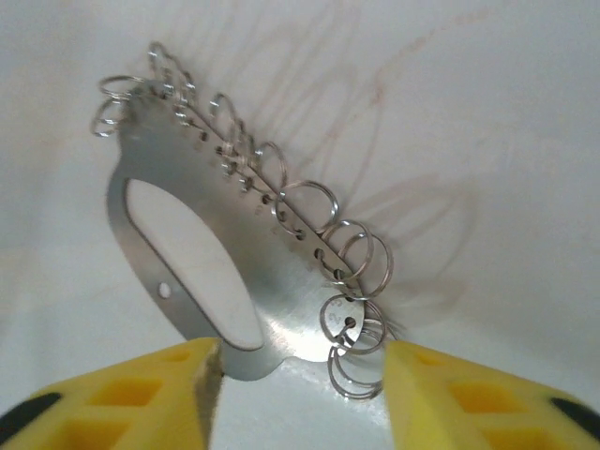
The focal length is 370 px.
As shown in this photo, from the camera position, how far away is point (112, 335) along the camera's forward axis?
193 mm

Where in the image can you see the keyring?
[234, 253]

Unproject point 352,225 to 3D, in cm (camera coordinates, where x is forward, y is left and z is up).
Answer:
(13.2, -2.0, 0.0)

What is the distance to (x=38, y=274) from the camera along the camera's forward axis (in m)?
0.220

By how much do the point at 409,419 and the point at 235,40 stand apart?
0.147 m

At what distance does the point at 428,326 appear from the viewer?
0.400 feet

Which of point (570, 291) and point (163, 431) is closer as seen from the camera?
point (163, 431)

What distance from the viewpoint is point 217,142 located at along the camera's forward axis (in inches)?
6.09

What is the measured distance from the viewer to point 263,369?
0.151 metres

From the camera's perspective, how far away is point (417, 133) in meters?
0.121

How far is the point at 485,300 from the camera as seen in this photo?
114 millimetres

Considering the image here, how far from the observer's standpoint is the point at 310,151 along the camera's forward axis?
0.453 feet

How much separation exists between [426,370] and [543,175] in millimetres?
71

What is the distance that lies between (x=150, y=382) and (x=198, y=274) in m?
0.095

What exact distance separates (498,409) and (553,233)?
6.1 cm

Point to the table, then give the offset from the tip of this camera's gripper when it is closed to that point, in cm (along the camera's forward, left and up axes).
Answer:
(487, 112), offset (1.8, -5.7, 6.8)

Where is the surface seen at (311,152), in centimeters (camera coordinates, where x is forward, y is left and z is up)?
(13.8, -0.5, 2.7)

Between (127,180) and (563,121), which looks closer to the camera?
(563,121)
